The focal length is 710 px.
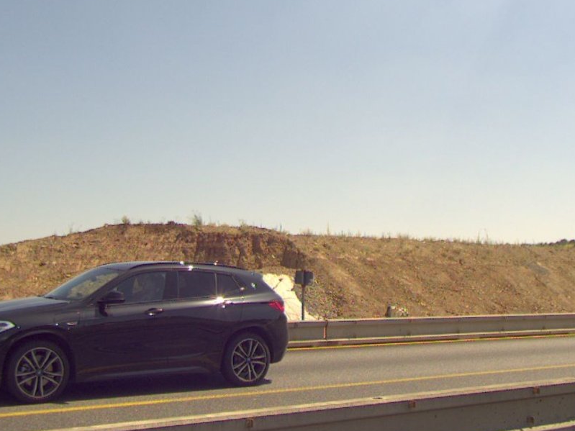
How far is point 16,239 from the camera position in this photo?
2005 inches

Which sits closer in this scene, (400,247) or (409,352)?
(409,352)

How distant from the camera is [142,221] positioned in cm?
5270

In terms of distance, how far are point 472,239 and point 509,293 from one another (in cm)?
881

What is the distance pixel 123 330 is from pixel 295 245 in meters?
42.0

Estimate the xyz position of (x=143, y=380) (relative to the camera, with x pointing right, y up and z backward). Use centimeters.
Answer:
(-180, -199, -864)

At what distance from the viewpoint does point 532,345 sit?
13.7 meters

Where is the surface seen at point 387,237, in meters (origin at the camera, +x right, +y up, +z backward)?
(7.83, -1.71, -56.85)

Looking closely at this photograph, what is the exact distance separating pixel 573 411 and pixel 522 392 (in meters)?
0.76

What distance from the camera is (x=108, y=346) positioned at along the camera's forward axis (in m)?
8.05

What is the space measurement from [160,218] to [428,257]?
822 inches

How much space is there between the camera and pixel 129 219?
52858mm

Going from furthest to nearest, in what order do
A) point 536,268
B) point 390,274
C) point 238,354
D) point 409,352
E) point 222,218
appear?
point 536,268 → point 222,218 → point 390,274 → point 409,352 → point 238,354

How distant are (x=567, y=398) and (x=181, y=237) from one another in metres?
44.4

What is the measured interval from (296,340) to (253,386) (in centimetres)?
122

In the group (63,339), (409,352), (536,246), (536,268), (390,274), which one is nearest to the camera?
(63,339)

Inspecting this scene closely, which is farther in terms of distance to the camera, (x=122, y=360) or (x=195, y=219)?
(x=195, y=219)

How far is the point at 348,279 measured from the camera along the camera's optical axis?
4769 centimetres

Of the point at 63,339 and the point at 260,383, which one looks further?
the point at 260,383

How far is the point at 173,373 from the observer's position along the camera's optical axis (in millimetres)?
9212

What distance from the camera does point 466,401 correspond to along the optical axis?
596 cm

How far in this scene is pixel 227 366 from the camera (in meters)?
9.87

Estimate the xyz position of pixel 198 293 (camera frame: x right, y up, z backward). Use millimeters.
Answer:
(-1163, -978, -9083)
